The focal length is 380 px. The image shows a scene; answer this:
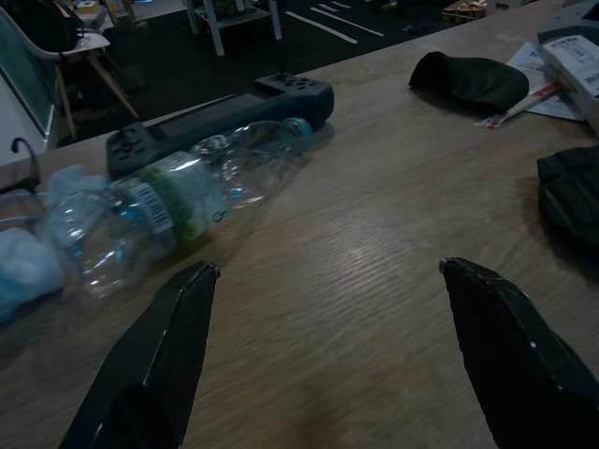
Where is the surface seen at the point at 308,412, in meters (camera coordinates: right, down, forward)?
(0.002, 0.086, 0.175)

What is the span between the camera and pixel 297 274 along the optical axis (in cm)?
23.8

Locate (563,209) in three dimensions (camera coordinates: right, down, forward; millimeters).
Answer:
(154, -8, 229)

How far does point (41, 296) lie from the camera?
24.8 centimetres

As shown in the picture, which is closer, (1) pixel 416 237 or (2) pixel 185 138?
(1) pixel 416 237

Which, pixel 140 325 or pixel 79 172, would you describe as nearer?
pixel 140 325

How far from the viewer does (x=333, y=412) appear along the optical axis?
17.3 cm

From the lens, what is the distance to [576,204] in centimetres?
22.6

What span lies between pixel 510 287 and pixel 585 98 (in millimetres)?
314

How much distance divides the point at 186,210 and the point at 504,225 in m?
0.202

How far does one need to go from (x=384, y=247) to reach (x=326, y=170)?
0.326 ft

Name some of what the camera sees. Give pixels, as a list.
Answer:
- crumpled clear plastic bottle [169,202]

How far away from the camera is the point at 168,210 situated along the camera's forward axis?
0.770 ft

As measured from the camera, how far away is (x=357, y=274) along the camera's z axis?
0.759 ft

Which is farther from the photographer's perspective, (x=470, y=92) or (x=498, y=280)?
(x=470, y=92)

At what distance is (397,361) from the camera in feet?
0.613

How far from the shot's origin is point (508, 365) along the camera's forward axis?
0.250 ft

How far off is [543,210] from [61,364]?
0.296 meters
